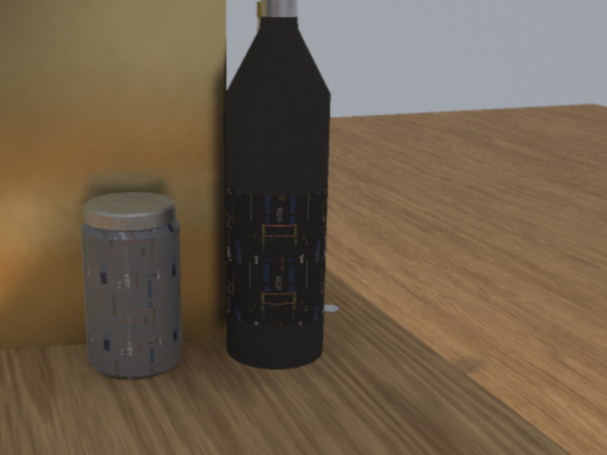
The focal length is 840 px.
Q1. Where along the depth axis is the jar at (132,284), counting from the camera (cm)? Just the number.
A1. 66.8

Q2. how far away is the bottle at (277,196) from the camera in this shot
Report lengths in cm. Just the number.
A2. 68.1

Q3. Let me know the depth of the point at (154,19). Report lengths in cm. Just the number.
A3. 69.7

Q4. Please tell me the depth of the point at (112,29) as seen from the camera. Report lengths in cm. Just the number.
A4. 69.1

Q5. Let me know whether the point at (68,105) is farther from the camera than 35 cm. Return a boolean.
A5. true

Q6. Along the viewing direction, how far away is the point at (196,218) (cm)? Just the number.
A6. 75.5

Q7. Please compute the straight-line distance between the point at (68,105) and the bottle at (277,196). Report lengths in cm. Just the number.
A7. 19.5

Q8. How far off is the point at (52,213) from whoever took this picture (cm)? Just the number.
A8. 72.3

